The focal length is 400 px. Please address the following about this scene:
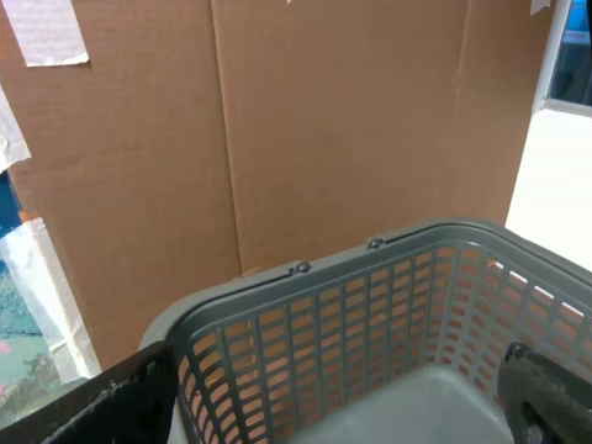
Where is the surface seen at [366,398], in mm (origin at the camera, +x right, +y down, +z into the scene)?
(96, 237, 529)

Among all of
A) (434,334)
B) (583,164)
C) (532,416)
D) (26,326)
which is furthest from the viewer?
(583,164)

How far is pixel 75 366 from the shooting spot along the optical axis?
50.5 centimetres

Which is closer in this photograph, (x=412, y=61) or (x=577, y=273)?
(x=577, y=273)

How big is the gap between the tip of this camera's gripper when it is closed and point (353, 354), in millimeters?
421

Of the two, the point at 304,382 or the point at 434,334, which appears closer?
the point at 304,382

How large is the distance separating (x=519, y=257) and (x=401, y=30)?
0.324 m

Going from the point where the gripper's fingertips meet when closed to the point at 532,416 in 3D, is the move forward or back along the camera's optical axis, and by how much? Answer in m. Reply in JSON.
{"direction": "back", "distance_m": 0.019}

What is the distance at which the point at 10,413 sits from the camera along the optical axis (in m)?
0.498

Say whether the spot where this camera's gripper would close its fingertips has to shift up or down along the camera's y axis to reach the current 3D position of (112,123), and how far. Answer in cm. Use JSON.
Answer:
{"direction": "up", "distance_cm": 12.9}

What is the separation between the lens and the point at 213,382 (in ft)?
1.311

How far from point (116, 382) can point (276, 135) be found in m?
0.436

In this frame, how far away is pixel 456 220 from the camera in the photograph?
499 millimetres

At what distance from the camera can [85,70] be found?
380 mm

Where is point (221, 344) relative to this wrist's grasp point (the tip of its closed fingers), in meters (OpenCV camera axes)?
(-0.079, 0.084, 0.298)

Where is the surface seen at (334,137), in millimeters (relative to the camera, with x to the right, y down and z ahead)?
(53, -112, 532)

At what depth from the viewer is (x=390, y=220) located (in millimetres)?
647

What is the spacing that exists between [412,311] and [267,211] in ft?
0.762

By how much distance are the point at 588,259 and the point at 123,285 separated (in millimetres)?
775

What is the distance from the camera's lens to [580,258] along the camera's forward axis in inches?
27.92

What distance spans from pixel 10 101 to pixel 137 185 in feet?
0.413

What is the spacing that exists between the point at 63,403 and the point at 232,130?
41.9cm

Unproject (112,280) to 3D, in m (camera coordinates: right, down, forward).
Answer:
(-0.206, 0.067, 0.475)

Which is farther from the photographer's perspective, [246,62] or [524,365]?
[246,62]

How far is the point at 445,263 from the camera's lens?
51.2 centimetres

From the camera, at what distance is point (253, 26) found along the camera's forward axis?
42.9 cm

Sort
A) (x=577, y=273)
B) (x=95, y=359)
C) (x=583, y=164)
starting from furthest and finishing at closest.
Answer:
(x=583, y=164)
(x=95, y=359)
(x=577, y=273)
